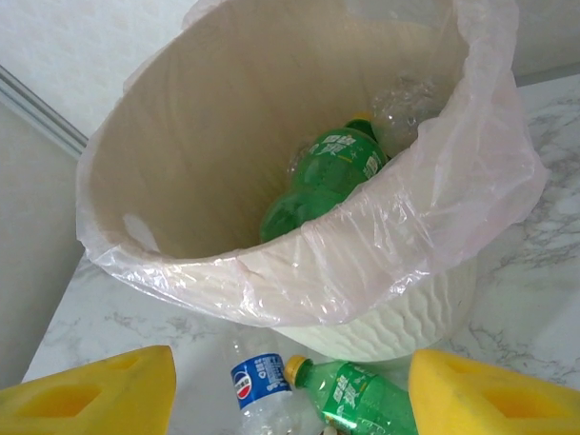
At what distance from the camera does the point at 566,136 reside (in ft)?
1.448

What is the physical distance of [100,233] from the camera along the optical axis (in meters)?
0.204

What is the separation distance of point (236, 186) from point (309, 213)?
186 mm

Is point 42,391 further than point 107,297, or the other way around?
point 107,297

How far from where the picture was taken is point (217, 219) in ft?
1.212

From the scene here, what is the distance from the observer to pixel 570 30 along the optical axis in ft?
1.560

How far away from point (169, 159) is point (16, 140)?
0.594 meters

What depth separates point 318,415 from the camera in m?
0.359

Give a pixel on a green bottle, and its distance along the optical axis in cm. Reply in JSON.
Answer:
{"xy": [333, 177], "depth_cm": 24.6}

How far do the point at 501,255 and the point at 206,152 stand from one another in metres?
0.326

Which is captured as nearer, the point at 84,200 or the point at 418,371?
the point at 418,371

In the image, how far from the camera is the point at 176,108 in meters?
0.329

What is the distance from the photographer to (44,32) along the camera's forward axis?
601 mm

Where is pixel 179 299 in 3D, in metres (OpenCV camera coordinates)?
(-0.056, 0.041, 0.188)

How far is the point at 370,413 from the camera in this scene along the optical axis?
1.048ft

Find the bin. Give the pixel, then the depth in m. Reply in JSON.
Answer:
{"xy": [225, 134], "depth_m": 0.368}

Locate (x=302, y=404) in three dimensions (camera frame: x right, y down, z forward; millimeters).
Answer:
(13, 194, 385)

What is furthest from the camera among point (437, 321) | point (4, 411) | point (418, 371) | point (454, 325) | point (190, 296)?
point (454, 325)

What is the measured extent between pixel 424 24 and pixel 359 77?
9.8 cm
